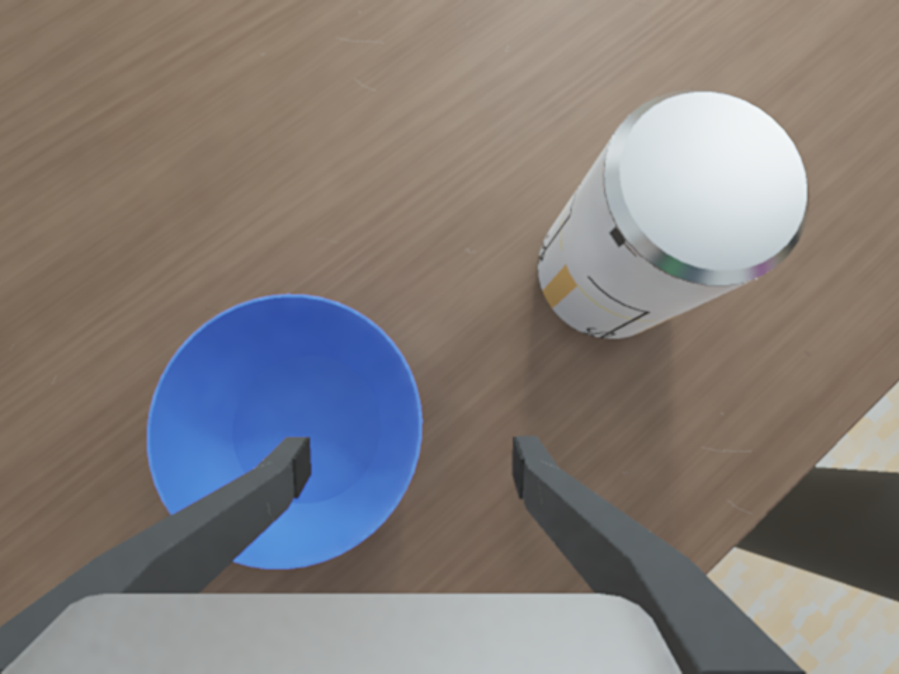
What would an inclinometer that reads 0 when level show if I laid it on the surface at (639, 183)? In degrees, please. 0 deg
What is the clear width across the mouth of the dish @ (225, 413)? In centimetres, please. 10.9 cm
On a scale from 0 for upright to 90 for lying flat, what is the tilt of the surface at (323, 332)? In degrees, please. 32 deg
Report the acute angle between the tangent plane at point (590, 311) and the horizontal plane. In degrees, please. 90 deg
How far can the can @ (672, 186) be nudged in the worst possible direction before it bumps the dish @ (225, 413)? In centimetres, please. 8.3 cm
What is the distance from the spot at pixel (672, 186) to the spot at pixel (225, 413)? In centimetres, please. 21.9 cm
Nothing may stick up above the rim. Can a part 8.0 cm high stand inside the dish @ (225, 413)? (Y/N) N
